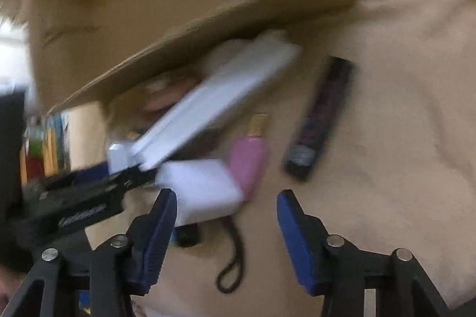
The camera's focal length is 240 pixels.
Query: To wedge a folded napkin into the gap between the white block near (203,190) and the black bar, which side of the black bar should it go against, from the camera's view: right or left?
Result: left
Query: Someone directly behind the camera, looking where it looks, wants to face the black bar. Should they turn right or left?
Result: right
